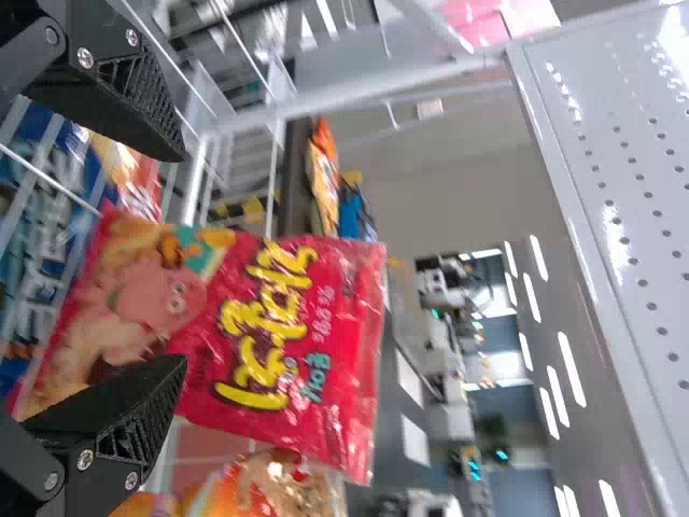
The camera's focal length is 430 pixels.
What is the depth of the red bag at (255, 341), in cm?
28.4
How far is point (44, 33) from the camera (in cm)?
9.2
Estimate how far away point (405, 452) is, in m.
5.18
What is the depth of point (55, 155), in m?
0.35
